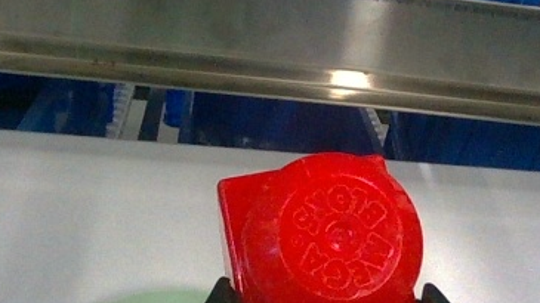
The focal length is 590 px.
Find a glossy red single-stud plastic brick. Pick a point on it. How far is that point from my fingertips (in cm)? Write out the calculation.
Where the fingertips would meet: at (323, 297), depth ≈ 10.1 cm
Glossy red single-stud plastic brick: at (324, 228), depth ≈ 9.7 cm
Forward = object depth − fingertip depth = 9.7 − 10.1 = -0.4 cm
Right of the fingertips ≈ 0.0 cm
Down from the fingertips ≈ -1.2 cm
Total distance = √(forward² + right² + down²) = √((-0.4)² + 0.0² + (-1.2)²) = 1.3 cm
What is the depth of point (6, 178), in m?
0.48
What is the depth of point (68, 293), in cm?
40.6
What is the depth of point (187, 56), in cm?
44.9
